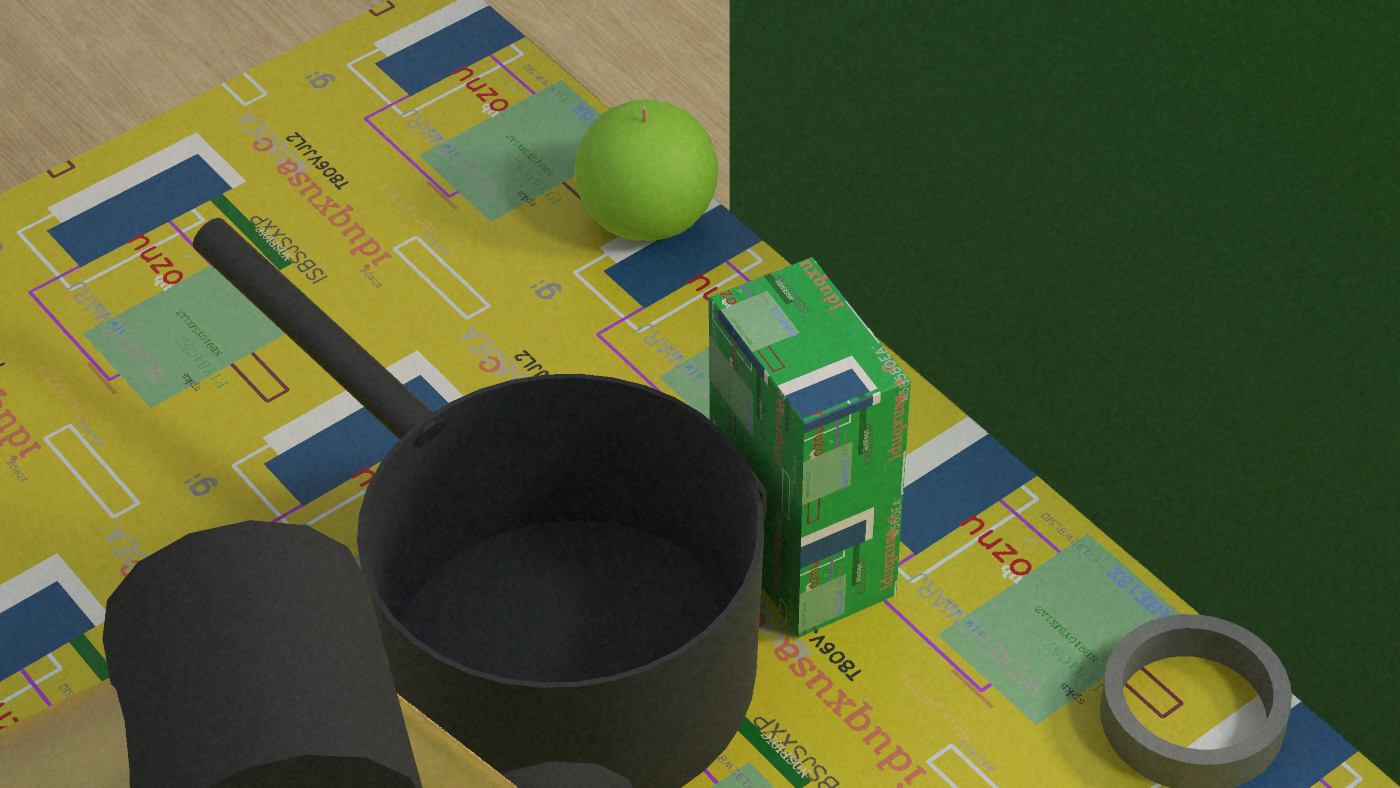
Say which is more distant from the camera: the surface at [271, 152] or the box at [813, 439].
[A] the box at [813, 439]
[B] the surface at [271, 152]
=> B
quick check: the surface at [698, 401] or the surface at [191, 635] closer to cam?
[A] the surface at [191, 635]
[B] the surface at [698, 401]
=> A
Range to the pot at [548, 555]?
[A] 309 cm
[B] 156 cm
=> B
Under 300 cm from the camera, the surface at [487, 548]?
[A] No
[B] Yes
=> B
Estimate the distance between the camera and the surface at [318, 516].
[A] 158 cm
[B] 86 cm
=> A
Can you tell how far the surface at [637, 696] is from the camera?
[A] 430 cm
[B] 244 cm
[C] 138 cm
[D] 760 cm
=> C
